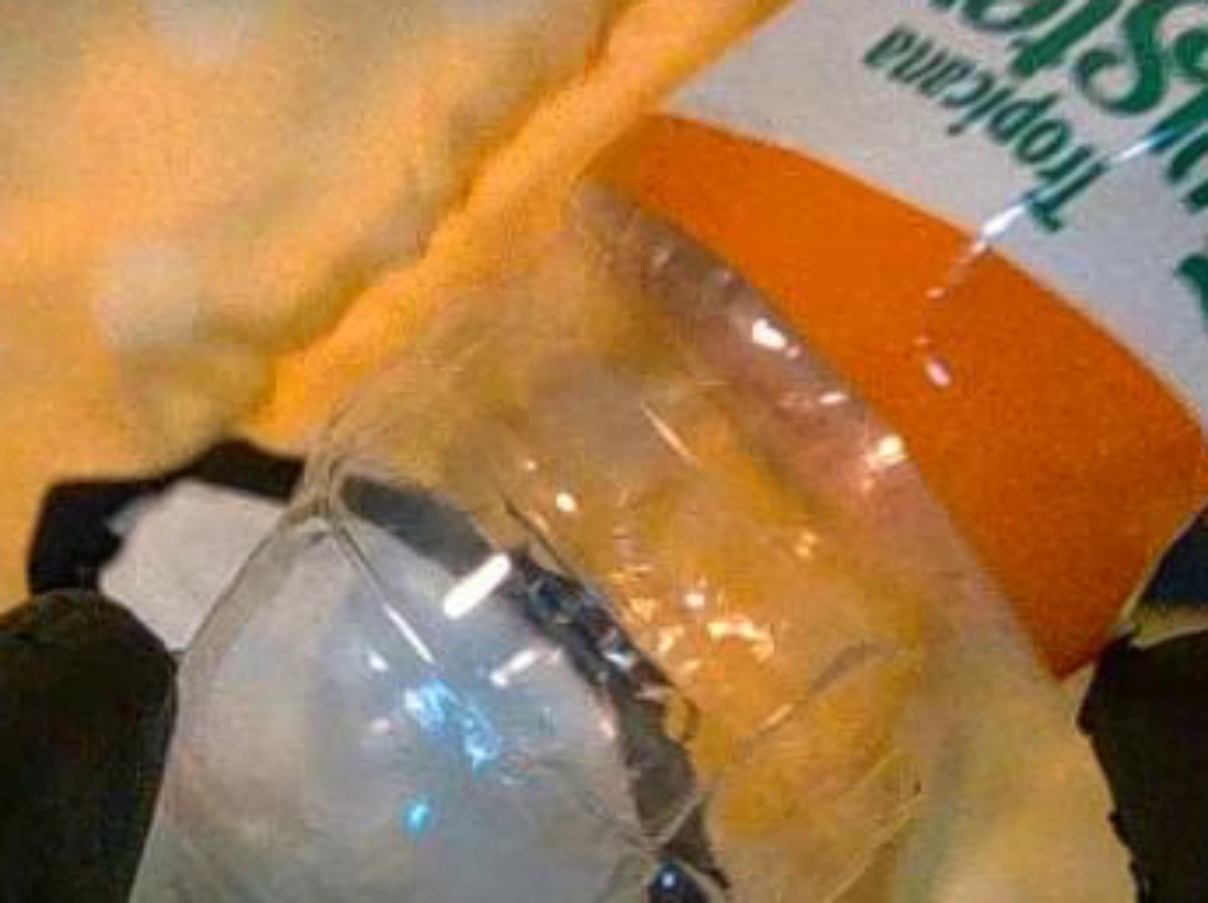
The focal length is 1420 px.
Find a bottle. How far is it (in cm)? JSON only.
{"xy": [915, 323], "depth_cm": 8.7}
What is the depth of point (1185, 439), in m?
0.088
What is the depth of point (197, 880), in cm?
11.3
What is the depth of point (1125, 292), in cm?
8.5
